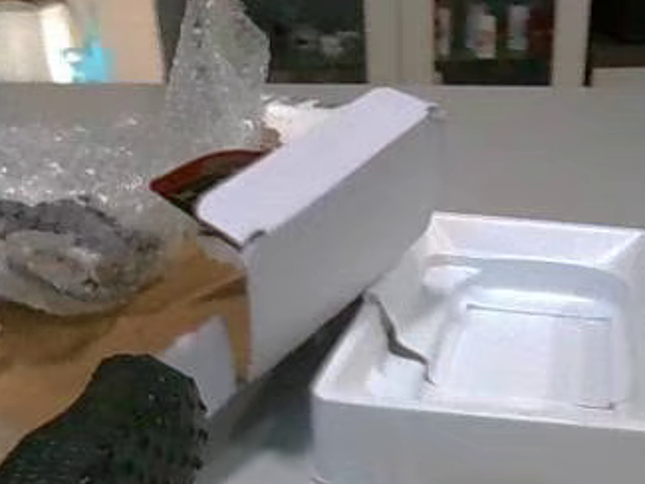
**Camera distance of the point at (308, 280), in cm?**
22.8 centimetres

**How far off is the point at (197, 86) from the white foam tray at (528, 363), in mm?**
181 millimetres

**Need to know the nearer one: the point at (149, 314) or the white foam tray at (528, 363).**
the white foam tray at (528, 363)

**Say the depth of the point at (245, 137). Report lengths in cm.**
34.7 centimetres

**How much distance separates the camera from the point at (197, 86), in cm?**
35.3 centimetres

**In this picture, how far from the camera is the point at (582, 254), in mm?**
318 millimetres

